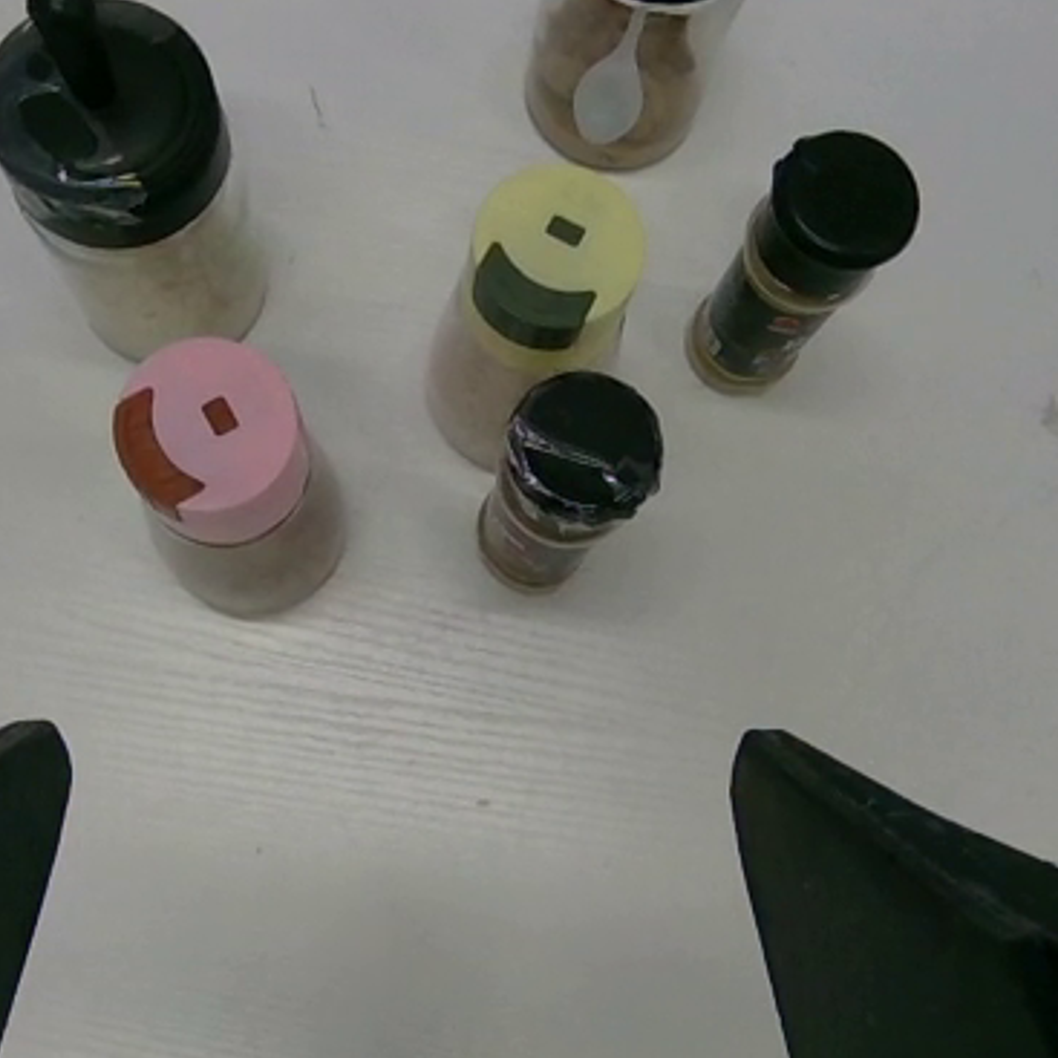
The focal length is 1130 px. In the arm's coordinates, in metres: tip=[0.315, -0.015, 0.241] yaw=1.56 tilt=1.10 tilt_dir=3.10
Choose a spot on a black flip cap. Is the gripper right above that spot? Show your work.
Black flip cap: pixel (583, 445)
Where the gripper would land: (379, 817)
Offset right in the picture ≈ 0.048 m
Offset up in the picture ≈ 0.088 m
Picture right, in the arm's axes = (cos(yaw), sin(yaw)) = (cos(1.56), sin(1.56)) = (0.011, 1.000)
Picture up, in the arm's axes = (-sin(yaw), cos(yaw)) = (-1.000, 0.011)
Move = offset right · picture right + offset up · picture up = 0.048 · (0.011, 1.000) + 0.088 · (-1.000, 0.011) = (-0.087, 0.049) m
Target = tip + move = (0.315, -0.015) + (-0.087, 0.049) = (0.228, 0.034) m
Length of the move = √((-0.087)² + 0.049²) = 0.100 m
Lined up (within 0.02 m)? 0.100 ≥ 0.02, so no
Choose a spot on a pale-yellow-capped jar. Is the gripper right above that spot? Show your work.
Pale-yellow-capped jar: pixel (557, 234)
Where the gripper would land: (379, 817)
Offset right in the picture ≈ 0.042 m
Offset up in the picture ≈ 0.145 m
Picture right, in the arm's axes = (cos(yaw), sin(yaw)) = (cos(1.56), sin(1.56)) = (0.011, 1.000)
Picture up, in the arm's axes = (-sin(yaw), cos(yaw)) = (-1.000, 0.011)
Move = offset right · picture right + offset up · picture up = 0.042 · (0.011, 1.000) + 0.145 · (-1.000, 0.011) = (-0.145, 0.044) m
Target = tip + move = (0.315, -0.015) + (-0.145, 0.044) = (0.170, 0.029) m
Length of the move = √((-0.145)² + 0.044²) = 0.152 m
Lined up (within 0.02 m)? 0.152 ≥ 0.02, so no
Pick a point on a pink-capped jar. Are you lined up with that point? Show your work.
Pink-capped jar: pixel (226, 465)
Where the gripper would land: (379, 817)
Offset right in the picture ≈ -0.041 m
Offset up in the picture ≈ 0.081 m
Picture right, in the arm's axes = (cos(yaw), sin(yaw)) = (cos(1.56), sin(1.56)) = (0.011, 1.000)
Picture up, in the arm's axes = (-sin(yaw), cos(yaw)) = (-1.000, 0.011)
Move = offset right · picture right + offset up · picture up = -0.041 · (0.011, 1.000) + 0.081 · (-1.000, 0.011) = (-0.081, -0.040) m
Target = tip + move = (0.315, -0.015) + (-0.081, -0.040) = (0.234, -0.055) m
Length of the move = √((-0.081)² + (-0.040)²) = 0.090 m
Lined up (within 0.02 m)? 0.090 ≥ 0.02, so no
